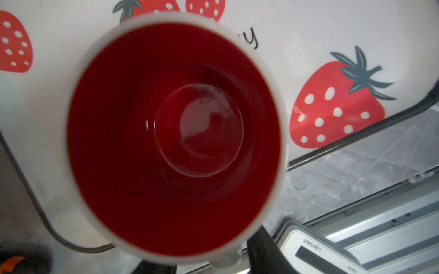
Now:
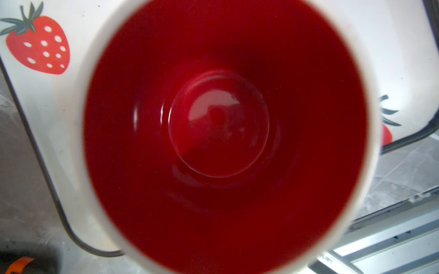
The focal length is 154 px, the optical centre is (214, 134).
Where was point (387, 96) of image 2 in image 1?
[380, 68]
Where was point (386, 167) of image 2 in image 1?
[381, 147]
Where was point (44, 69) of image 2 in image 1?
[8, 68]
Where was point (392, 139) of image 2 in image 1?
[385, 116]
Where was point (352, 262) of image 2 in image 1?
[346, 248]
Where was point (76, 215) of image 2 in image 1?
[57, 214]
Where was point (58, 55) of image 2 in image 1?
[21, 52]
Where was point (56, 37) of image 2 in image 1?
[16, 32]
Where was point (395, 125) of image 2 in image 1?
[389, 100]
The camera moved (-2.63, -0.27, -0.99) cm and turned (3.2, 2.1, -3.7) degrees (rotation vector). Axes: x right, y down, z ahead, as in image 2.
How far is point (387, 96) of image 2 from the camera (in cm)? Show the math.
Match in image 1: (380, 68)
Lens distortion: small
Without the rotation = (380, 68) rotated by (-3.2, -2.1, 3.7) degrees = (369, 90)
Disparity in x = 369 - 387 = -18 px
Pixels from centre = 369 - 214 = 155 px
Depth = (focal length * move right - pixels from centre * move ahead) / disparity = (154 * (-2.63) - 155 * (-0.99)) / (-18) = (-405.02 - (-153.45)) / (-18) = -251.57 / (-18) = 14.0 cm
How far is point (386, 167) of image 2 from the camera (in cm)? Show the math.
Match in image 1: (381, 147)
Lens distortion: small
Without the rotation = (381, 147) rotated by (-3.2, -2.1, 3.7) degrees = (369, 165)
Disparity in x = 369 - 386 = -17 px
Pixels from centre = 369 - 214 = 155 px
Depth = (focal length * move right - pixels from centre * move ahead) / disparity = (154 * (-2.63) - 155 * (-0.99)) / (-17) = (-405.02 - (-153.45)) / (-17) = -251.57 / (-17) = 14.8 cm
